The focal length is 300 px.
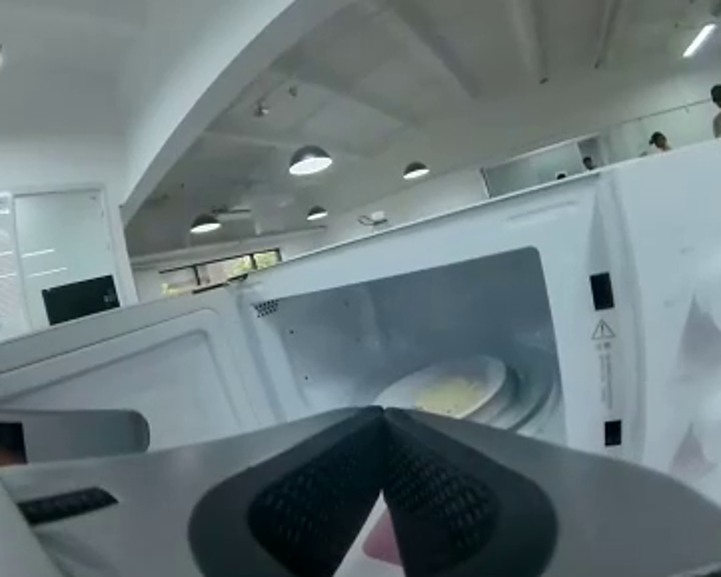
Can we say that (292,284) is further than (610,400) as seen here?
Yes

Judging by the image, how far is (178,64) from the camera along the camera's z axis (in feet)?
5.053

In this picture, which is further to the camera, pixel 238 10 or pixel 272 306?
pixel 238 10

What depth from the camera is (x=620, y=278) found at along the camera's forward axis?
0.129m

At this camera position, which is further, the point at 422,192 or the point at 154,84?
the point at 422,192

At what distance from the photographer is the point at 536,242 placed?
15.8 centimetres

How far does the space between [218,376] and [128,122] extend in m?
3.223

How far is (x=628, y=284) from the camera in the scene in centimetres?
12.1

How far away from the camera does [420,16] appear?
86.23 inches

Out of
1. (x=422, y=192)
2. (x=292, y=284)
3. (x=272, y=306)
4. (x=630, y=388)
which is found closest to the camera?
(x=630, y=388)

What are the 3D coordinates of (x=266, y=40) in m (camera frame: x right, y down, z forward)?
(-0.472, -1.183, 1.146)

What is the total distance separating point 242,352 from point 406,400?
192mm

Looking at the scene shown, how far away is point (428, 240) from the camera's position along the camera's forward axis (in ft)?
0.638

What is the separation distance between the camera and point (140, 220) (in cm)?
384.2

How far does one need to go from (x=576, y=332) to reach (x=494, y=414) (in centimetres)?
15.7

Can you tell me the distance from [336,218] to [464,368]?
15.217 ft

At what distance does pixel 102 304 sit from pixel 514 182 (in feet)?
16.862

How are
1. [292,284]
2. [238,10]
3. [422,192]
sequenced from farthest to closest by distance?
[422,192], [238,10], [292,284]

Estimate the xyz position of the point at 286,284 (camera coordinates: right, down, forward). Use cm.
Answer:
(-7.0, -0.3, 27.9)

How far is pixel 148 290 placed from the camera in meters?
3.946

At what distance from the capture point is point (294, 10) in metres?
0.997

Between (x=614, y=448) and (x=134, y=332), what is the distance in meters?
0.387

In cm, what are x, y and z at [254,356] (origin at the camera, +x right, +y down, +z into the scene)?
(-11.6, 7.5, 32.2)
